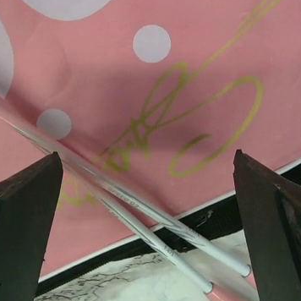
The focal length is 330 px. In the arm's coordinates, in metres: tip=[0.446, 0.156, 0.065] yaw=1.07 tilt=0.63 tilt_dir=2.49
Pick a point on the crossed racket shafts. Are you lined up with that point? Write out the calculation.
Crossed racket shafts: pixel (124, 193)
Going straight down, the gripper lands at: (142, 139)
Gap right in the image ~ -0.011 m
Gap up in the image ~ -0.024 m
Image right, in the arm's axes = (cos(yaw), sin(yaw)) = (cos(1.07), sin(1.07)) = (0.480, 0.877)
Image up, in the arm's axes = (-sin(yaw), cos(yaw)) = (-0.877, 0.480)
Move = gap right * image right + gap up * image up = -0.011 * (0.480, 0.877) + (-0.024) * (-0.877, 0.480) = (0.016, -0.021) m
New position = tip + move = (0.446, 0.156) + (0.016, -0.021) = (0.462, 0.135) m
Length of the move = sqrt(0.016**2 + (-0.021)**2) = 0.026 m
Lined up (within 0.02 m)? 0.026 >= 0.02, so no
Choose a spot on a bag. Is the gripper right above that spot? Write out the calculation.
Bag: pixel (226, 24)
Going straight down, the gripper lands at: (142, 139)
Gap right in the image ~ 0.043 m
Gap up in the image ~ 0.060 m
Image right, in the arm's axes = (cos(yaw), sin(yaw)) = (cos(1.07), sin(1.07)) = (0.480, 0.877)
Image up, in the arm's axes = (-sin(yaw), cos(yaw)) = (-0.877, 0.480)
Move = gap right * image right + gap up * image up = 0.043 * (0.480, 0.877) + 0.060 * (-0.877, 0.480) = (-0.032, 0.067) m
New position = tip + move = (0.446, 0.156) + (-0.032, 0.067) = (0.414, 0.223) m
Length of the move = sqrt((-0.032)**2 + 0.067**2) = 0.074 m
Lined up (within 0.02 m)? 0.074 >= 0.02, so no
